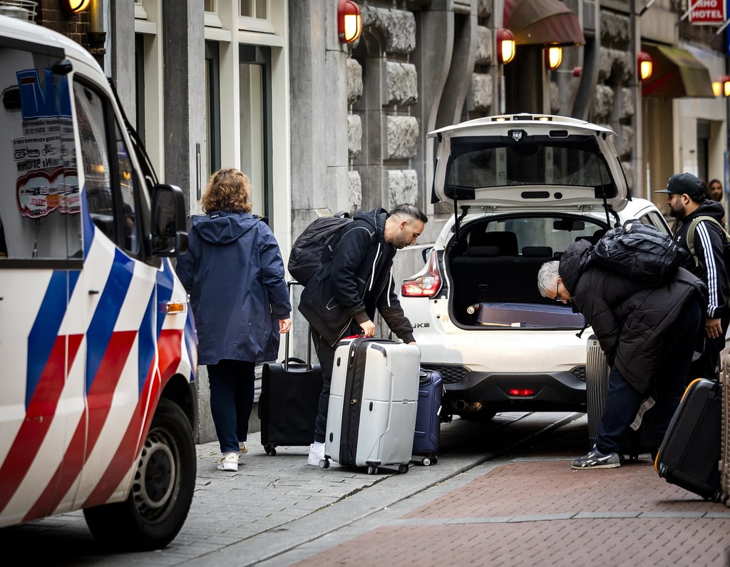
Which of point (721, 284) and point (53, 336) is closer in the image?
point (53, 336)

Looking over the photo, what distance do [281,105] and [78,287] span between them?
1297 centimetres

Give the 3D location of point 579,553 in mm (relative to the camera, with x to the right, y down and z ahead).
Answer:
(946, 1189, 11413)

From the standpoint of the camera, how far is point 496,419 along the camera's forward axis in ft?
67.9

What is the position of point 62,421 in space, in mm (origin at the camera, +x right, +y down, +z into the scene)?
(-1187, 543, 10176)

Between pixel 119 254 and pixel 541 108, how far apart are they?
77.6ft

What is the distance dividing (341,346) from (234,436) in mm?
956

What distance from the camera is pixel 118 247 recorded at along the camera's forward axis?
1114 centimetres

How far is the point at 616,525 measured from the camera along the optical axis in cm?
1250

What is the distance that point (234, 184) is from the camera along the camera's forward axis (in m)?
16.2

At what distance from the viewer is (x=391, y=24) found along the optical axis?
26.1m

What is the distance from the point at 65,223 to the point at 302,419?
21.5 feet

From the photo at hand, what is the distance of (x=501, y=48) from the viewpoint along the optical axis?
3105 cm

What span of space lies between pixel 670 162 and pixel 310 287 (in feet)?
109

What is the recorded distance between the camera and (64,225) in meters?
10.4

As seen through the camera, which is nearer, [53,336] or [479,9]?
[53,336]

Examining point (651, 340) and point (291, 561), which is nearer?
point (291, 561)

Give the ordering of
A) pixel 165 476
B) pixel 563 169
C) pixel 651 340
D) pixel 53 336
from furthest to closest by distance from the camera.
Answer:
1. pixel 563 169
2. pixel 651 340
3. pixel 165 476
4. pixel 53 336

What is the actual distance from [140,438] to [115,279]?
0.76 metres

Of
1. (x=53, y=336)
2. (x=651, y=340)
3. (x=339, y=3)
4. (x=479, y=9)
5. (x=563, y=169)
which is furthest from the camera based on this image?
(x=479, y=9)

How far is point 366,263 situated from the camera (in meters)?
16.1

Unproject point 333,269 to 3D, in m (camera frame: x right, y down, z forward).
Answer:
(-0.19, -0.09, 15.88)

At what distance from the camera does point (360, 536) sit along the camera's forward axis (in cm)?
1242
